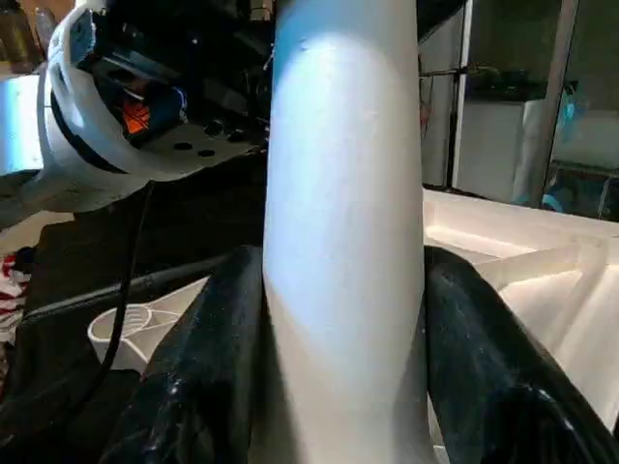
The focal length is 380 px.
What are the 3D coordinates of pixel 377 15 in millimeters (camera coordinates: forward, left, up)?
(96, -18, 55)

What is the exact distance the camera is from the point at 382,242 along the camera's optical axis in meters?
0.09

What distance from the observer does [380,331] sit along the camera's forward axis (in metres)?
0.08

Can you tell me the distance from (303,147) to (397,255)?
1.35 inches

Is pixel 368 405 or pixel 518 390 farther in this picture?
pixel 368 405

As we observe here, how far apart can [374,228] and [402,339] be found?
2.6cm

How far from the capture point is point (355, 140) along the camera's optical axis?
89mm

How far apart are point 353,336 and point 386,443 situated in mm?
25

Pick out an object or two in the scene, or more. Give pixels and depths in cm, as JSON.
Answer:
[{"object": "tube", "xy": [343, 242], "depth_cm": 8.5}]

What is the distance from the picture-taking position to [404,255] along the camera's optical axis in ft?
0.29

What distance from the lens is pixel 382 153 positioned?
9.0 centimetres

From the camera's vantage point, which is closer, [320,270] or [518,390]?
[518,390]

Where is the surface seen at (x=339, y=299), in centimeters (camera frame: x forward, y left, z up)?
(8.2, -0.7, -1.4)

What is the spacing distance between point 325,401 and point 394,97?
0.240 feet

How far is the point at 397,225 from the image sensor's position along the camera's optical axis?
0.09 meters

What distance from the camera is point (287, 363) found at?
8.4 cm

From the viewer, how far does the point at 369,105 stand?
0.09 metres
